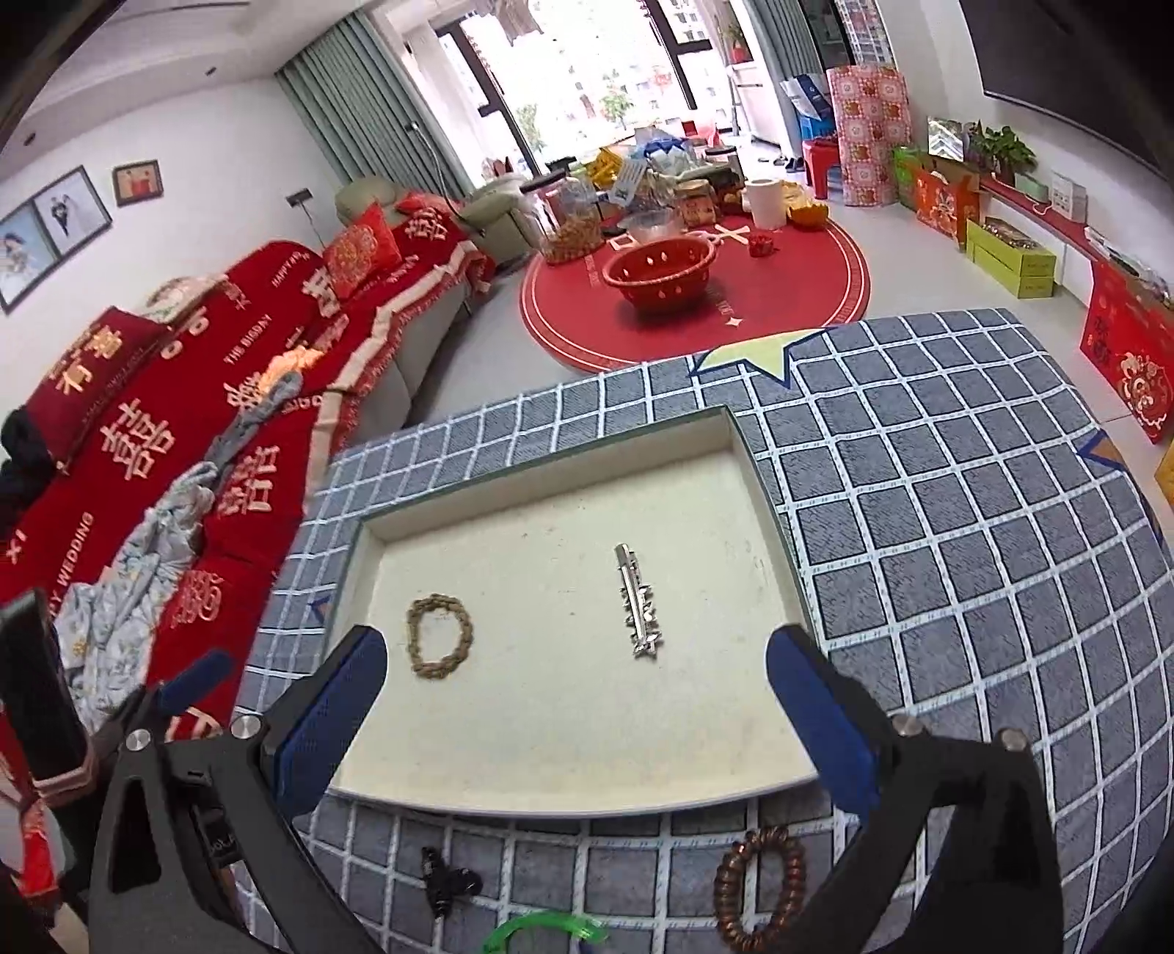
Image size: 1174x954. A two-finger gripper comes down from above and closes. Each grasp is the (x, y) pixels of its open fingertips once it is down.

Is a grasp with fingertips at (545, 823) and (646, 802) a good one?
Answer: No

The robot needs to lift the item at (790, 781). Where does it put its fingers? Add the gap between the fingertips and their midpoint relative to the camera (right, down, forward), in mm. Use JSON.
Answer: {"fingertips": [[531, 790], [531, 838]], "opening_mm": 26, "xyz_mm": [-21, 151, 180]}

